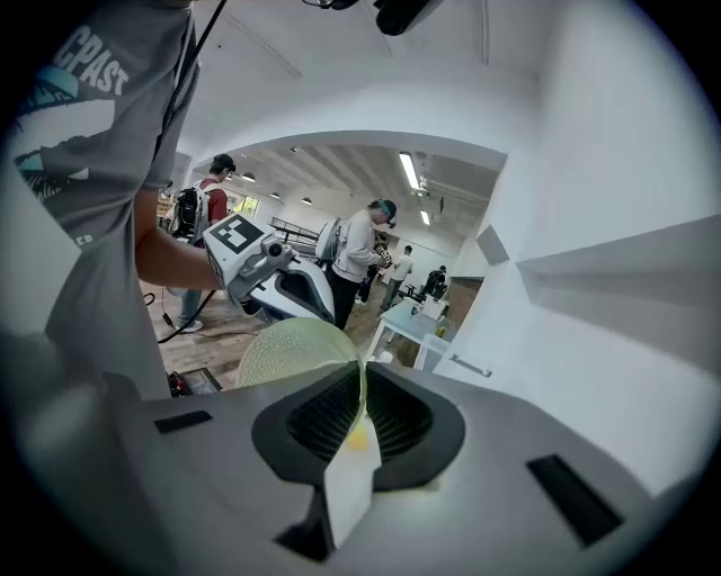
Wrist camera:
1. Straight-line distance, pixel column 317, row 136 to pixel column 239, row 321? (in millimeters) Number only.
2168
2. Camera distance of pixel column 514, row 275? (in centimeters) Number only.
65.6
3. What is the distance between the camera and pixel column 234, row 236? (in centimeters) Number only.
17.4
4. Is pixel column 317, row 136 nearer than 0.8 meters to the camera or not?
no
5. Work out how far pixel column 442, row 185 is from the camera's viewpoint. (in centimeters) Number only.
255.2
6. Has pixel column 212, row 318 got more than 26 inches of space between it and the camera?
yes
